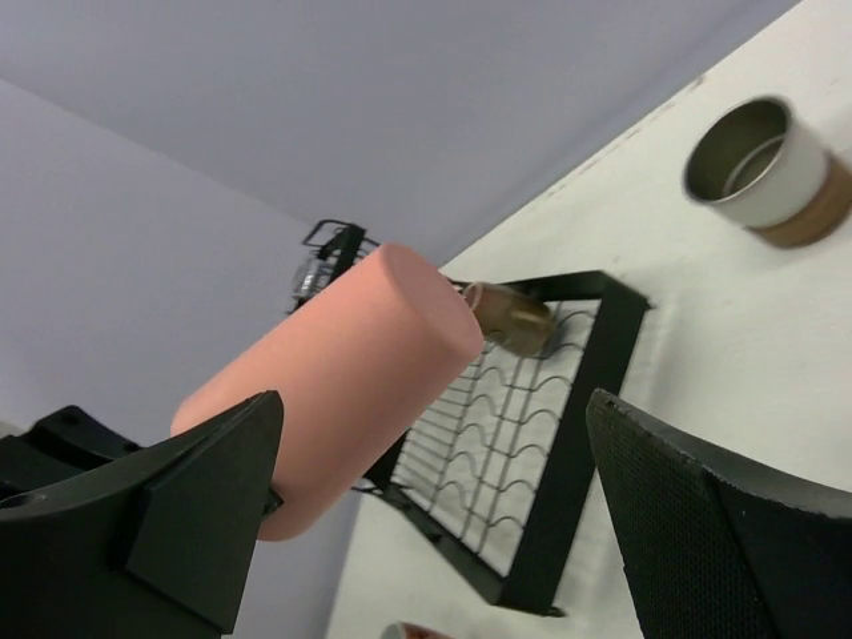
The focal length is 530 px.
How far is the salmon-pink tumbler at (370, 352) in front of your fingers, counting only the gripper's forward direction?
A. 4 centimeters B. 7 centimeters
A
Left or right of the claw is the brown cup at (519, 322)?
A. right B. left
A
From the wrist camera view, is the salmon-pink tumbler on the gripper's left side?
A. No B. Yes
B
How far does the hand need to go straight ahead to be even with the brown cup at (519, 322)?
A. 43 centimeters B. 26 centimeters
B
